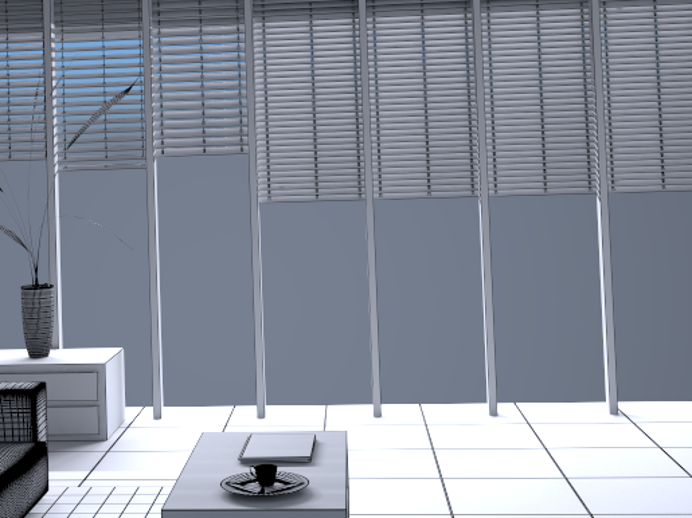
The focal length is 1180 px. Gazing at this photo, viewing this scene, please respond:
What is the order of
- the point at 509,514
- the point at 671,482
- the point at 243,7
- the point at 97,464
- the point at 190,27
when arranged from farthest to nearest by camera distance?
the point at 190,27
the point at 243,7
the point at 97,464
the point at 671,482
the point at 509,514

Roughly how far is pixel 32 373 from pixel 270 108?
2.21 meters

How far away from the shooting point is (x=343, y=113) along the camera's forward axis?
7.57 meters

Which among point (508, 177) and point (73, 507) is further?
point (508, 177)

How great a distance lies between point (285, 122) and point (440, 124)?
3.22ft

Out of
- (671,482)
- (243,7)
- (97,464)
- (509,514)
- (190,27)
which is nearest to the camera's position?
(509,514)

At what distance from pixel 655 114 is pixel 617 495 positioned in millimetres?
2730

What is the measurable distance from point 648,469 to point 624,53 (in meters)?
2.64

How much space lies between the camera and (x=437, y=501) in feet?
18.9

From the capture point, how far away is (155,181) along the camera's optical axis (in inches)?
295

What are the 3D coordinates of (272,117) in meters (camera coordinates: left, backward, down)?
(0.47, -7.56, -0.91)

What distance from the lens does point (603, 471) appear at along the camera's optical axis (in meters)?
6.25

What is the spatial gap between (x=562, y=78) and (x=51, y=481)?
154 inches

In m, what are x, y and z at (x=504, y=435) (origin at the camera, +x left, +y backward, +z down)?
(-0.89, -7.05, 0.99)

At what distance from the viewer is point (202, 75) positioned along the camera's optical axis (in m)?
7.54

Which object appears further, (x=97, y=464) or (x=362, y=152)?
(x=362, y=152)

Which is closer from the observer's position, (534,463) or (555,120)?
(534,463)

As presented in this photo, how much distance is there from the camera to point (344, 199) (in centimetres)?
759

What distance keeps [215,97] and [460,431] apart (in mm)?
2541

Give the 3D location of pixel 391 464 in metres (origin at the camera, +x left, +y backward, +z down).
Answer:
(-0.23, -6.41, 1.06)

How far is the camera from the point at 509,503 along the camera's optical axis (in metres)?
5.70

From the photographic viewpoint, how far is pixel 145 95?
7.42 metres

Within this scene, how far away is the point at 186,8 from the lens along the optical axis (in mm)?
7693
